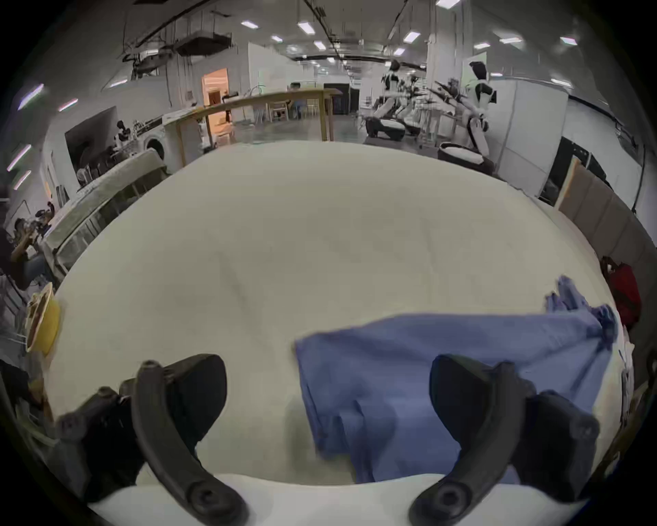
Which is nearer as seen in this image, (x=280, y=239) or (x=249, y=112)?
(x=280, y=239)

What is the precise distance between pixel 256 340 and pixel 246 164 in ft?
1.898

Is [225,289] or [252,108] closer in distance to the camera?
[225,289]

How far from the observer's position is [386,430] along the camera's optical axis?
0.362 ft

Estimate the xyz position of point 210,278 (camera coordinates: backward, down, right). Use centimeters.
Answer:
(-21.6, 1.9, -14.9)

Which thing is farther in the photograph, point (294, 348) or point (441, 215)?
point (441, 215)

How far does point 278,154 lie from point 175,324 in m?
0.638

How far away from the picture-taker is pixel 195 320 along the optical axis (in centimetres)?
17.4

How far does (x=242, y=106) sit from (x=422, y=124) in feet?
13.133

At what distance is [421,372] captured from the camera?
0.143m

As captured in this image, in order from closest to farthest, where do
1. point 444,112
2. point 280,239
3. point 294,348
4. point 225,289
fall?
point 294,348 → point 225,289 → point 280,239 → point 444,112

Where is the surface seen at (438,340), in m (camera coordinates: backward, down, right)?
(-0.162, 0.075, 0.108)

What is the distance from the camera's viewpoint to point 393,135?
2789 millimetres

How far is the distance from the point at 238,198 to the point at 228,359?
1.078ft

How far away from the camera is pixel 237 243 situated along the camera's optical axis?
0.264 m

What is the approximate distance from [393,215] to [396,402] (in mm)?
284

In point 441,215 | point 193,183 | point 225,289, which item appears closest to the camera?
point 225,289

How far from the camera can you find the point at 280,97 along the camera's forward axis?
3.666ft

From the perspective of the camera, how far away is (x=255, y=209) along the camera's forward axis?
0.333m

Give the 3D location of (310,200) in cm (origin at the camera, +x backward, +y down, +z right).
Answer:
(-35.1, -11.8, -3.3)

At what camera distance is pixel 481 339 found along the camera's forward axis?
158 millimetres

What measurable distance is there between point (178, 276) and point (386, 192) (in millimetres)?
410

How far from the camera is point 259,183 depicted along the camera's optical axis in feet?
1.387
